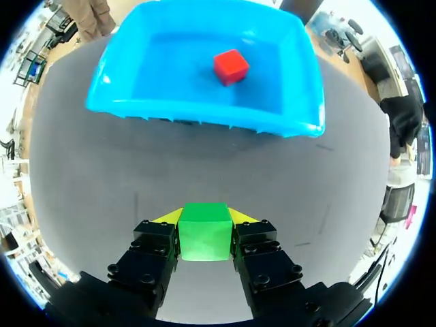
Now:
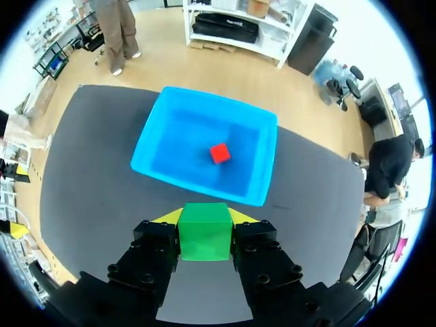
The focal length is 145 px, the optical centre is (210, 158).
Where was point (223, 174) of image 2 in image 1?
[241, 95]
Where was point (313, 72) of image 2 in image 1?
[309, 22]
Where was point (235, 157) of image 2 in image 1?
[253, 74]
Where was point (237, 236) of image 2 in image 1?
on the gripper
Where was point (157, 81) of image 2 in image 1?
hidden
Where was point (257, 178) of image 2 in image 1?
[298, 96]
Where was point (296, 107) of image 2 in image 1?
hidden
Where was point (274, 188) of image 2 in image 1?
hidden
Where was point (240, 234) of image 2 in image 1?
on the gripper
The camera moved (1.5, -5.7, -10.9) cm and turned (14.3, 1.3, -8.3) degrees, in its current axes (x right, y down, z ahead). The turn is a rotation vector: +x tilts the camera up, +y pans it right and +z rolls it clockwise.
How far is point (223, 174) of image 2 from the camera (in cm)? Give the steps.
Same point in image 1: (241, 95)
Lens distortion: too large to triangulate
Estimated depth ≈ 28.6 cm
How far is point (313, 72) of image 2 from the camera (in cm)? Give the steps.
Same point in image 1: (309, 22)
Lens distortion: too large to triangulate
Estimated depth ≈ 126.6 cm
